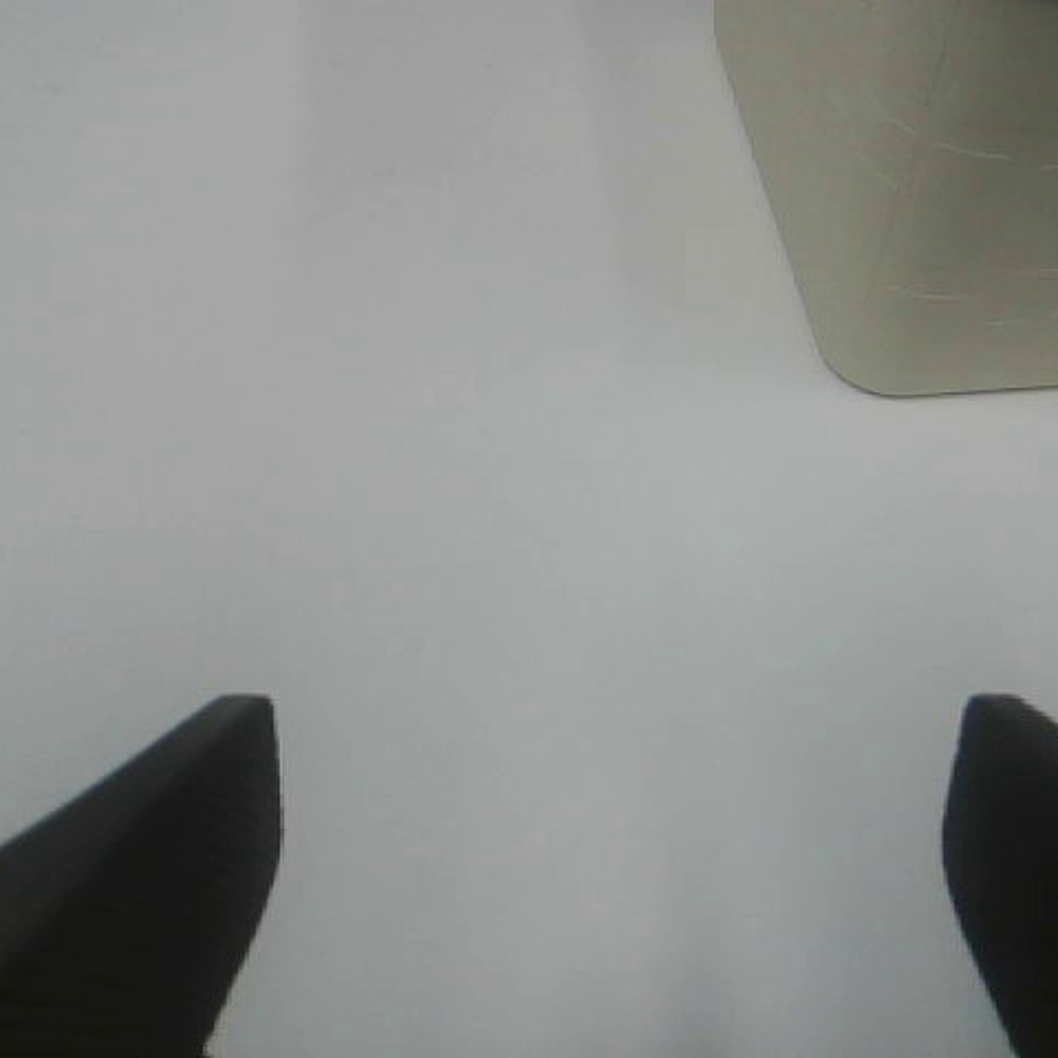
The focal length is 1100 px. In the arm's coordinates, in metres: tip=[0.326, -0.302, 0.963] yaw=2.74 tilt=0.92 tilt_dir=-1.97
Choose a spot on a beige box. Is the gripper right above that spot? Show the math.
Beige box: pixel (1010, 199)
Where the gripper would land: (595, 1024)
Offset right in the image ≈ 0.134 m
Offset up in the image ≈ 0.237 m
Image right, in the arm's axes = (cos(yaw), sin(yaw)) = (cos(2.74), sin(2.74)) = (-0.920, 0.391)
Image up, in the arm's axes = (-sin(yaw), cos(yaw)) = (-0.391, -0.920)
Move = offset right × image right + offset up × image up = 0.134 × (-0.920, 0.391) + 0.237 × (-0.391, -0.920) = (-0.216, -0.166) m
New position = tip + move = (0.326, -0.302) + (-0.216, -0.166) = (0.110, -0.468) m
Distance to move = √((-0.216)² + (-0.166)²) = 0.272 m
Lined up (within 0.02 m)? 0.272 ≥ 0.02, so no
